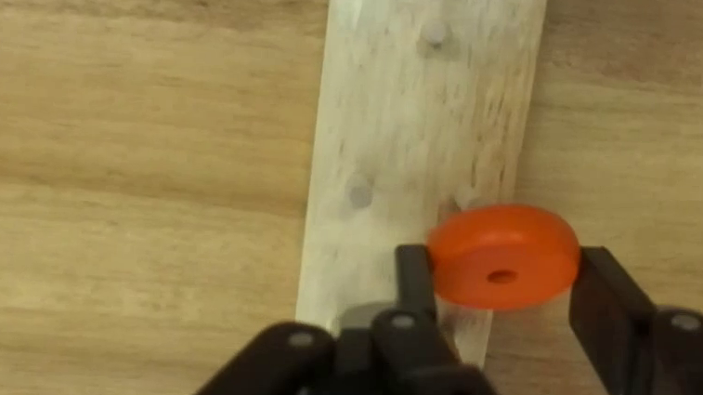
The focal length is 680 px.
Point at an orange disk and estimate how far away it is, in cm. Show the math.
Pixel: (504, 259)
Endpoints: (434, 267), (579, 247)
Span in the image = sqrt((579 - 434)^2 + (267 - 247)^2) = 146 px
Physical span: about 3.3 cm
Depth = focal length * physical span / span in the image = 680 * 3.3 / 146 = 15.4 cm
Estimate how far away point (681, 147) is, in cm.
19.1
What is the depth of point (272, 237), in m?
0.191
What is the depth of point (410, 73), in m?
0.168
